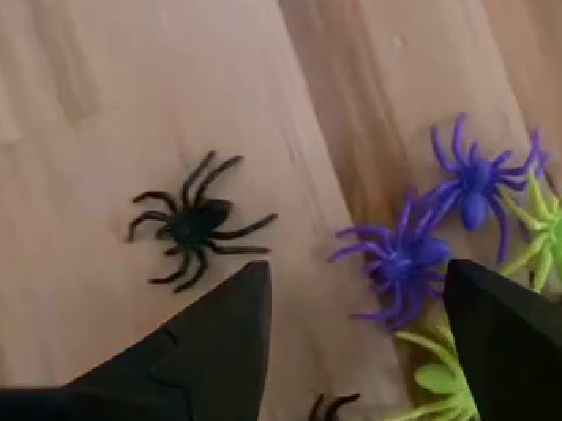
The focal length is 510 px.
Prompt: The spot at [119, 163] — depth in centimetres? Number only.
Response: 12.3

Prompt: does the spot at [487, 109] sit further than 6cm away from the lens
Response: yes

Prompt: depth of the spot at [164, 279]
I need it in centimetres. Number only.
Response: 12.1

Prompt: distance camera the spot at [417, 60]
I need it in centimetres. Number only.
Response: 11.3

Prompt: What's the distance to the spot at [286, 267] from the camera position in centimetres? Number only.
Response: 11.8

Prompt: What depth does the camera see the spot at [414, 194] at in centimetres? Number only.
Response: 11.3

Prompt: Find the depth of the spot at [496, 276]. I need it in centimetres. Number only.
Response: 9.4

